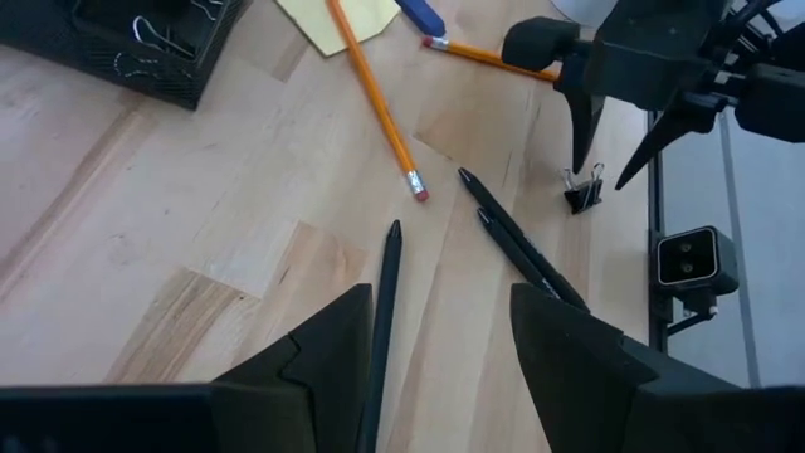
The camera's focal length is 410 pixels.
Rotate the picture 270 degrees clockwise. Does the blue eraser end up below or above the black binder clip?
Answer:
below
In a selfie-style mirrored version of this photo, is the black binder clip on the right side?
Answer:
no
